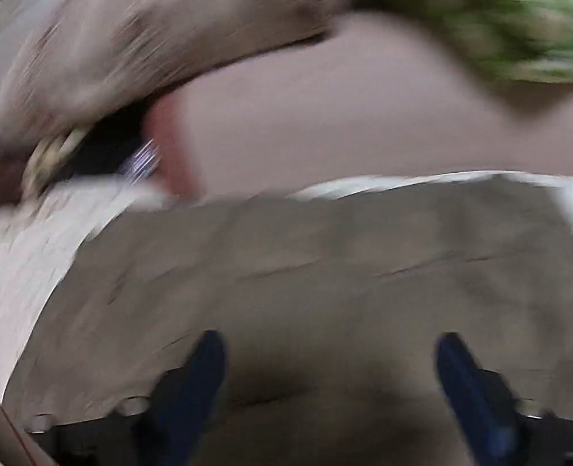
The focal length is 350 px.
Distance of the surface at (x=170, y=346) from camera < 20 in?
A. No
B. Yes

B.

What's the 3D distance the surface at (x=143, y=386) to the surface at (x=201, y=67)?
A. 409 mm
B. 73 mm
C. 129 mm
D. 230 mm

A.

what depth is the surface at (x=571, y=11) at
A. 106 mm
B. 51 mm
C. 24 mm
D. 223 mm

D.

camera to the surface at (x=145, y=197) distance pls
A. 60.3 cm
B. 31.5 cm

A.

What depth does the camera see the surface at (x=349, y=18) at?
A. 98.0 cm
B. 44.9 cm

B.

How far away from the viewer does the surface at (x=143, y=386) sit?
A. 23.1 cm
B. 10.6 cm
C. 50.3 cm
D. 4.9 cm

A.

